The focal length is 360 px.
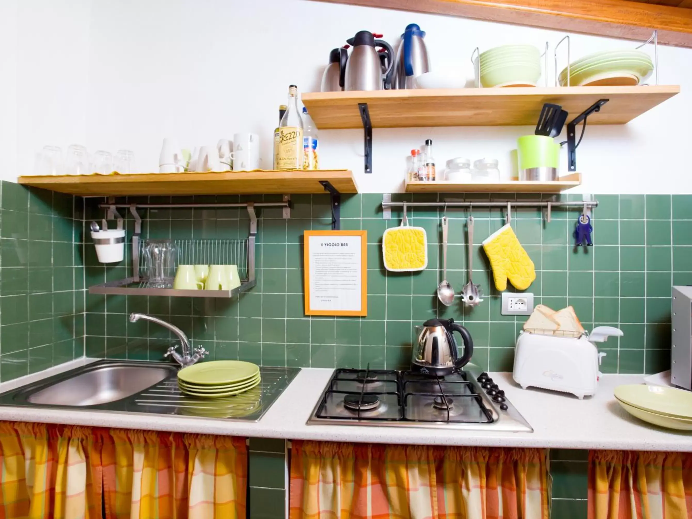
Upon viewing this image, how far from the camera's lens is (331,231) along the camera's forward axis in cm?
156

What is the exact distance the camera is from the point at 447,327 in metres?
1.36

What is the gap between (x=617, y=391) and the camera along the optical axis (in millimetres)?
1135

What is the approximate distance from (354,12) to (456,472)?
179cm

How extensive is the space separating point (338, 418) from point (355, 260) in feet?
2.21

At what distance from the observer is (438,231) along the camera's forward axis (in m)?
1.53

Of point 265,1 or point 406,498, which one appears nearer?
point 406,498

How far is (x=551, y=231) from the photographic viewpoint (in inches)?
58.4

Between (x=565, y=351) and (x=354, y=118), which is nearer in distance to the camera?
(x=565, y=351)

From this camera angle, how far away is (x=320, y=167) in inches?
62.8

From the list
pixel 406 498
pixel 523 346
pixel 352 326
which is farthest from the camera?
pixel 352 326

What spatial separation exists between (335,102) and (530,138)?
733 millimetres

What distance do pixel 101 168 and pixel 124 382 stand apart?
3.03 feet

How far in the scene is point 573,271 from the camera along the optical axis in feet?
4.85

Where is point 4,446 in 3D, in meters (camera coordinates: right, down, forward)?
(-1.11, 0.61, 1.24)

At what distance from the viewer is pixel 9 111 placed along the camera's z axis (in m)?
1.43

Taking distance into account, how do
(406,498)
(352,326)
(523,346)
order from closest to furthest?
(406,498) → (523,346) → (352,326)

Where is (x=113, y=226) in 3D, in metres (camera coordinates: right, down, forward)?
(-1.07, -0.15, 1.73)

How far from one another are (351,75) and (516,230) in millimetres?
907

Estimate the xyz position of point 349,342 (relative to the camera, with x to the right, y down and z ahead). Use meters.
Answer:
(0.02, 0.36, 1.58)

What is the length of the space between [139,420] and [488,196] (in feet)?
4.83

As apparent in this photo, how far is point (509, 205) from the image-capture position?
1.47 meters
